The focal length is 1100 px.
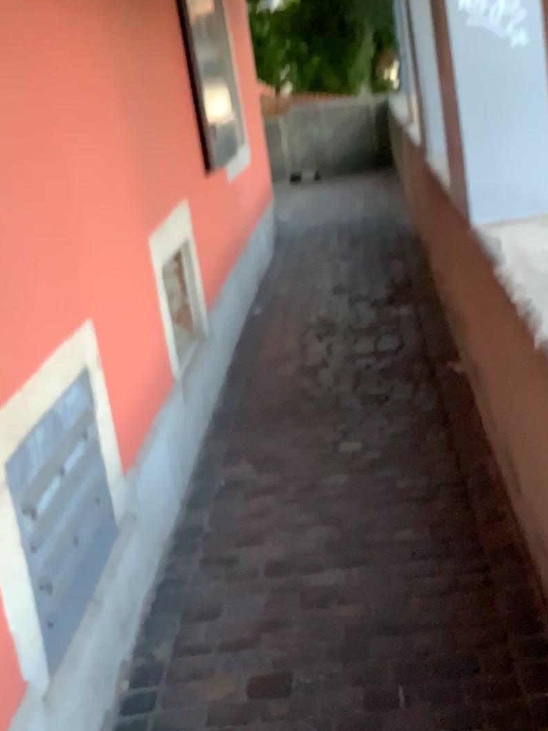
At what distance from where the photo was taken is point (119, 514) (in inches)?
110

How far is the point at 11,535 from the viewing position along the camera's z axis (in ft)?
6.49

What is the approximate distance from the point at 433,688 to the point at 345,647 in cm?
26

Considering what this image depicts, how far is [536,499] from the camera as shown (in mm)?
2708

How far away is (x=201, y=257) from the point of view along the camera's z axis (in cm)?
472

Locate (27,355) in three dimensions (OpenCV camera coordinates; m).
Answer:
(-0.49, -0.02, 2.21)

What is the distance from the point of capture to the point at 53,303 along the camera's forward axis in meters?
2.41

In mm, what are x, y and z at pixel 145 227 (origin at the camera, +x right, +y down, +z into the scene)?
(-402, -436, 3475)

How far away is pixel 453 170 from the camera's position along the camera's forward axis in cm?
338

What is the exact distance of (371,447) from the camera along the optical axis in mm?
3597

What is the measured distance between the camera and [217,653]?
254 centimetres

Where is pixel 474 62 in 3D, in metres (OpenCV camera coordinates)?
(0.61, -0.92, 3.32)

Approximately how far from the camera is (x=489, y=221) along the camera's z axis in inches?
126

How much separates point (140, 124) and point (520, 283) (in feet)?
4.76

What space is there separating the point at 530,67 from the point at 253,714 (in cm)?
201

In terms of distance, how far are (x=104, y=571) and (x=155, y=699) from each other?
0.34 meters
